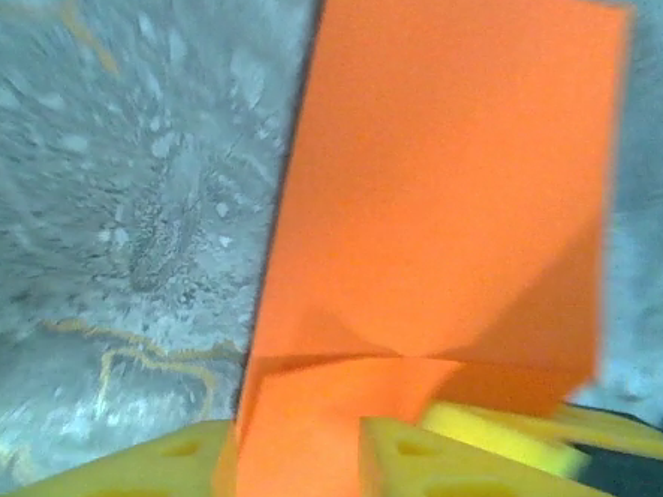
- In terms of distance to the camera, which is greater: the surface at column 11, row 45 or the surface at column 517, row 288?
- the surface at column 517, row 288
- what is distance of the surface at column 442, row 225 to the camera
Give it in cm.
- approx. 15.6 centimeters
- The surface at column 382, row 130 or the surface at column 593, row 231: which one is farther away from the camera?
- the surface at column 593, row 231
